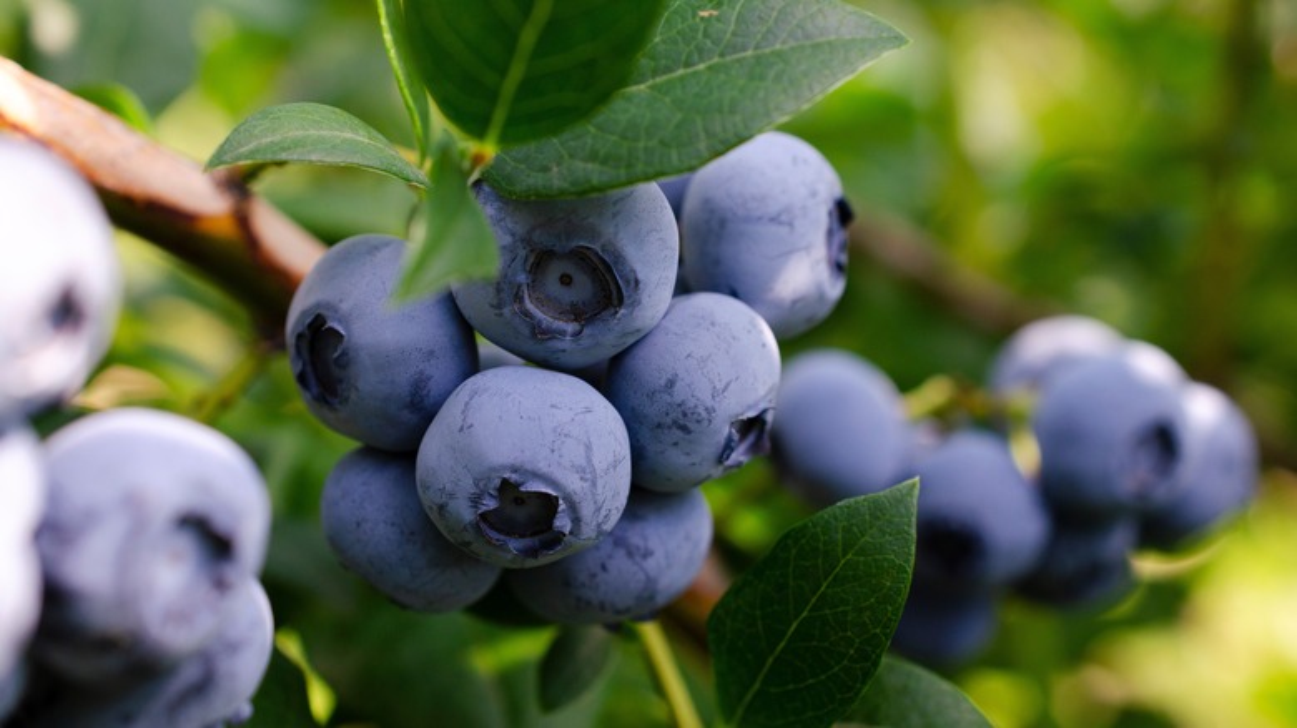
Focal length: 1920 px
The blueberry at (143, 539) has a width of 1.8 centimetres.
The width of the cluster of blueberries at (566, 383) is 3.7 centimetres.
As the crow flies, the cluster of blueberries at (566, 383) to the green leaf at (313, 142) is 2.7 centimetres.
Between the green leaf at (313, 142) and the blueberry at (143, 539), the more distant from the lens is the green leaf.
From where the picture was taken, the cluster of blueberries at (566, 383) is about 15.3 centimetres away.
